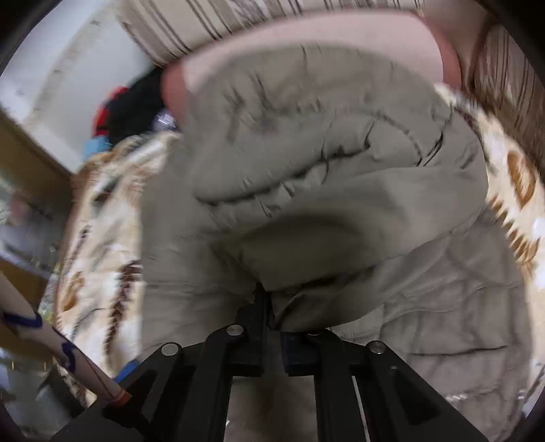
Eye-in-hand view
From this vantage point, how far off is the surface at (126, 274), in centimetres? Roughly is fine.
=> 34
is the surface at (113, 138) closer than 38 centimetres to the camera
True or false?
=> False.
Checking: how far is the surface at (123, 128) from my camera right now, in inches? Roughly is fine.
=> 19
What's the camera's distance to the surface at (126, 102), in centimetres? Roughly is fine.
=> 46
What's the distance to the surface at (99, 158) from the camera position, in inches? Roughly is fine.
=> 21
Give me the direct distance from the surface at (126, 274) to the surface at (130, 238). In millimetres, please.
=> 82
